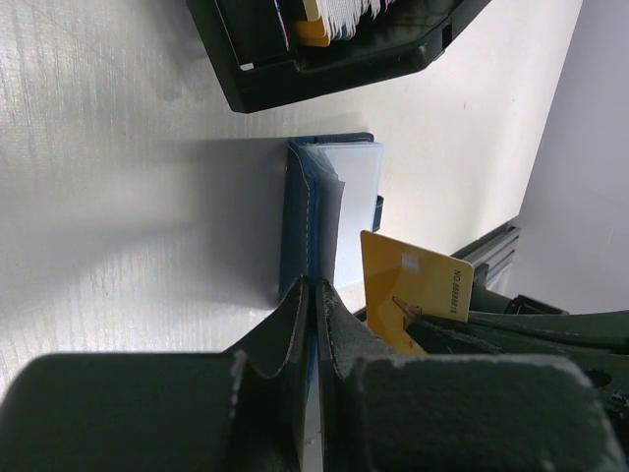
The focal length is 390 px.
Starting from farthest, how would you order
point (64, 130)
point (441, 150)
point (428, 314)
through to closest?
point (441, 150) → point (428, 314) → point (64, 130)

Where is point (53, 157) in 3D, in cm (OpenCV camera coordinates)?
(-9.0, -2.6, 12.0)

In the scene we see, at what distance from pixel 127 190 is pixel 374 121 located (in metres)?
0.169

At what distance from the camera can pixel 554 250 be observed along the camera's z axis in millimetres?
754

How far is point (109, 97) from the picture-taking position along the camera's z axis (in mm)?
127

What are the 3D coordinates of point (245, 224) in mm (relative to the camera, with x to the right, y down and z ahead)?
(-44, -7, 197)

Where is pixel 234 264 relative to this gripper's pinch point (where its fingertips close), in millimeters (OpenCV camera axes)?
(-49, -4, 51)

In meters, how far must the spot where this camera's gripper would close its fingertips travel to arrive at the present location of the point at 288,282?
0.074

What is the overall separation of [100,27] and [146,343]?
129 mm

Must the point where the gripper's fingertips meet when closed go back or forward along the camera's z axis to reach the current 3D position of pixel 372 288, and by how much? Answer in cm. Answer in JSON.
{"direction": "forward", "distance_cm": 5.2}

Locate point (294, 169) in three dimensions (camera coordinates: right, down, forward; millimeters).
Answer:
(-19, -36, 201)

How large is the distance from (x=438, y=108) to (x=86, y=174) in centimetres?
28.0

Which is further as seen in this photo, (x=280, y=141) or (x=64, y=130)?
(x=280, y=141)

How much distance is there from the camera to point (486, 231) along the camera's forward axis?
0.581 meters

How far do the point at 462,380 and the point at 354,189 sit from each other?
218 mm

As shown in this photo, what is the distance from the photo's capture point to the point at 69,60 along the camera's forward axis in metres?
0.114

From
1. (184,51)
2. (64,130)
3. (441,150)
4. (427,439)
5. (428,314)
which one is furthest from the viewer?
(441,150)

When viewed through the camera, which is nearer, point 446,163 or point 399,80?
point 399,80

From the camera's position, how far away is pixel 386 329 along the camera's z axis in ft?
0.673

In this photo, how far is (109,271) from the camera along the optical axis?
0.147 meters

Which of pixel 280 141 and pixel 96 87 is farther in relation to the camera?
pixel 280 141

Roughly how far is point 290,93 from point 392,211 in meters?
0.199

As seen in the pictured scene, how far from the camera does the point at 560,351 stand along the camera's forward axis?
0.480 ft

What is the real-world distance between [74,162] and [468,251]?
51.1 cm

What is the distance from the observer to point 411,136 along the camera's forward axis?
30.3 cm

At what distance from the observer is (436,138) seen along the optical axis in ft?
1.123

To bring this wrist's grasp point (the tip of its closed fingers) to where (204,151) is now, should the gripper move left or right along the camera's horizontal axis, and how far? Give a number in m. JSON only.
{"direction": "left", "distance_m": 0.053}
